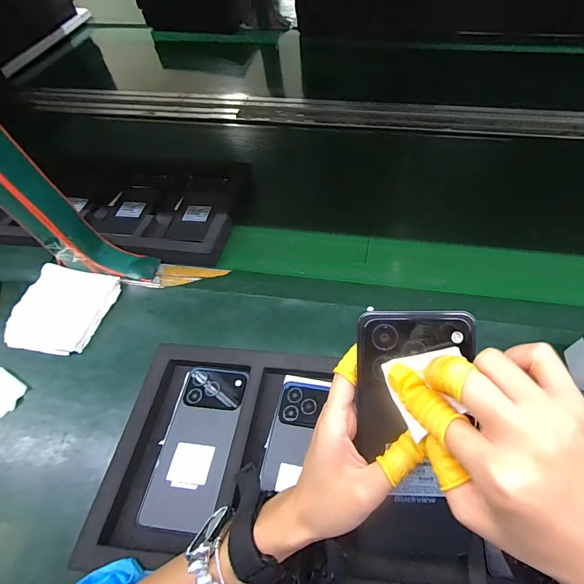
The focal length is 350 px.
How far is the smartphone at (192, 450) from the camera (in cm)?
37.3
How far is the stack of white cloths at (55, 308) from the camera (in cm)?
47.8
